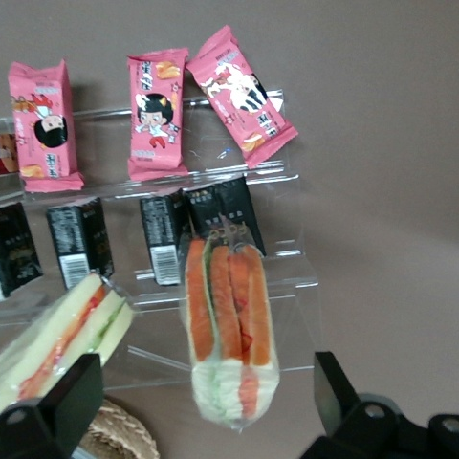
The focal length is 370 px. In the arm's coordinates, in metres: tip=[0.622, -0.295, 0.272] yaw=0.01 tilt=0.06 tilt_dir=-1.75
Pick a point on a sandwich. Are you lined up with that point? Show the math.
Sandwich: pixel (229, 325)
Going straight down, the gripper lands at: (219, 300)
Error right in the image: about 0.006 m
Error up in the image: about -0.008 m
Image right, in the arm's axes = (cos(yaw), sin(yaw)) = (cos(0.01), sin(0.01)) = (1.000, 0.010)
Image up, in the arm's axes = (-sin(yaw), cos(yaw)) = (-0.010, 1.000)
Move = error right * image right + error up * image up = 0.006 * (1.000, 0.010) + (-0.008) * (-0.010, 1.000) = (0.006, -0.008) m
Goal = tip + move = (0.622, -0.295) + (0.006, -0.008) = (0.628, -0.303) m
Distance to move = sqrt(0.006^2 + (-0.008)^2) = 0.010 m
Lined up (within 0.02 m)? 0.010 < 0.02, so yes
